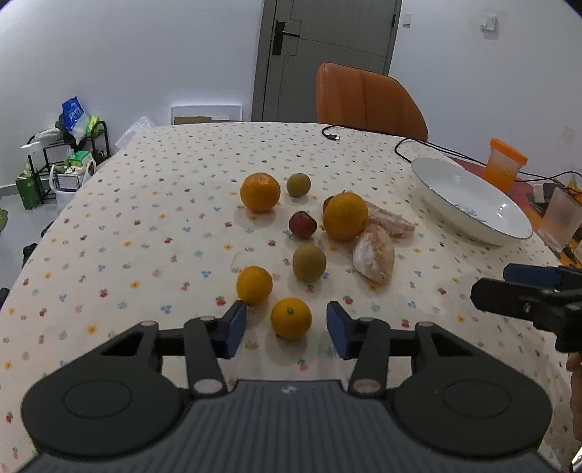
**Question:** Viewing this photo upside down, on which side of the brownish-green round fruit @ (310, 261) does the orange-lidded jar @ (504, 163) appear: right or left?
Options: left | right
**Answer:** left

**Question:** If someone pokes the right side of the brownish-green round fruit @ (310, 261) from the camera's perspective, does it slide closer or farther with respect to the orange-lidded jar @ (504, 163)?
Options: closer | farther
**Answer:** farther

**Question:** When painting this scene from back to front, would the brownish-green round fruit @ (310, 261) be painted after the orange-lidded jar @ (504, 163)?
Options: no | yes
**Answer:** yes

